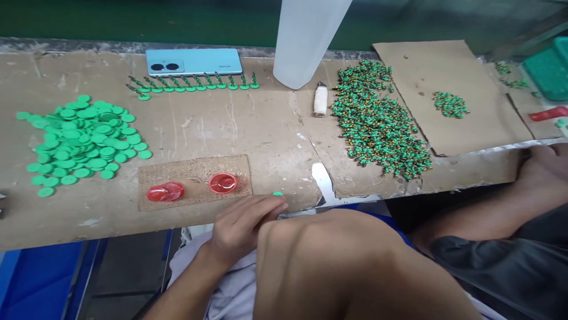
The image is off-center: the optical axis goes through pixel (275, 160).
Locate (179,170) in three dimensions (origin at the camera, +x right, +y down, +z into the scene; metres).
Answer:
(-0.149, 0.020, 0.216)

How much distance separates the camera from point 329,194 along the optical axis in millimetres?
239

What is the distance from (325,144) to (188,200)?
0.26 m

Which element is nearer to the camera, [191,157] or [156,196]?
[156,196]

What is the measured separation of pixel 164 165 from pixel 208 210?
11.4 centimetres

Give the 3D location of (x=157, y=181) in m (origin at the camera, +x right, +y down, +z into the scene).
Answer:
(-0.178, 0.041, 0.210)

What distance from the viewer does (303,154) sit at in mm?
249

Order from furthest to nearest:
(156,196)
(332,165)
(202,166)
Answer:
1. (332,165)
2. (202,166)
3. (156,196)

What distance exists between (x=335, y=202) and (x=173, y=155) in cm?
28.8

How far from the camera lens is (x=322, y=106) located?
0.863 feet

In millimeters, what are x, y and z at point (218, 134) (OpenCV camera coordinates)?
(-98, -60, 240)

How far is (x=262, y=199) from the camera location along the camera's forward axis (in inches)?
6.56

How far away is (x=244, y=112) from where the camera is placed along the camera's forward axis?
0.26 meters

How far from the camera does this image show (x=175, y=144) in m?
0.23

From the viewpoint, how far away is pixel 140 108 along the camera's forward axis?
0.23 metres

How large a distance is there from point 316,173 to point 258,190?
0.353ft

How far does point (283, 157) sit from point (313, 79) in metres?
0.23

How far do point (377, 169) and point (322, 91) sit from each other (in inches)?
8.95

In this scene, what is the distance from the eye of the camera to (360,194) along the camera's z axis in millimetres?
245

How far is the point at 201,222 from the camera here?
207 mm

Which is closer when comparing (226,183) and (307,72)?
(226,183)

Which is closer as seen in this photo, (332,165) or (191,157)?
(191,157)

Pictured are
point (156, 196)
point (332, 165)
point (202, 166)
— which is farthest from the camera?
point (332, 165)
